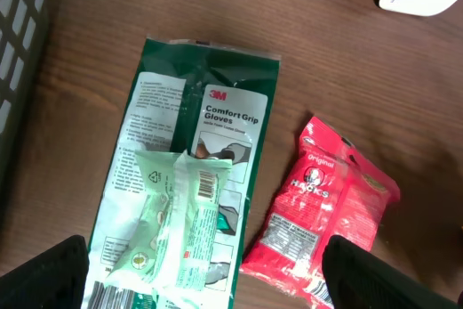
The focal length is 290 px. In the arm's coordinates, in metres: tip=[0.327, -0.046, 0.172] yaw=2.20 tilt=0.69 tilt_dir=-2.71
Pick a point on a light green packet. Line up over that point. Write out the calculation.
Light green packet: at (171, 240)
Where the gripper would land: (174, 230)
Offset right in the picture ≈ -0.002 m
Offset up in the picture ≈ -0.007 m
Picture right, in the arm's axes = (cos(yaw), sin(yaw)) = (cos(2.20), sin(2.20)) = (-0.589, 0.808)
Picture up, in the arm's axes = (-sin(yaw), cos(yaw)) = (-0.808, -0.589)
Move = offset right × picture right + offset up × picture up = -0.002 × (-0.589, 0.808) + (-0.007) × (-0.808, -0.589) = (0.007, 0.003) m
Goal = tip + move = (0.327, -0.046) + (0.007, 0.003) = (0.334, -0.043) m
Distance to move = √(0.007² + 0.003²) = 0.008 m
Lined up already (within 0.02 m)? 0.008 < 0.02, so yes
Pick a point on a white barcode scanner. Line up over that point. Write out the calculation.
White barcode scanner: at (425, 2)
Where the gripper would land: (174, 230)
Offset right in the picture ≈ 0.286 m
Offset up in the picture ≈ 0.254 m
Picture right, in the arm's axes = (cos(yaw), sin(yaw)) = (cos(2.20), sin(2.20)) = (-0.589, 0.808)
Picture up, in the arm's axes = (-sin(yaw), cos(yaw)) = (-0.808, -0.589)
Move = offset right × picture right + offset up × picture up = 0.286 × (-0.589, 0.808) + 0.254 × (-0.808, -0.589) = (-0.374, 0.081) m
Goal = tip + move = (0.327, -0.046) + (-0.374, 0.081) = (-0.047, 0.035) m
Distance to move = √((-0.374)² + 0.081²) = 0.383 m
Lined up already (within 0.02 m)? 0.383 ≥ 0.02, so no
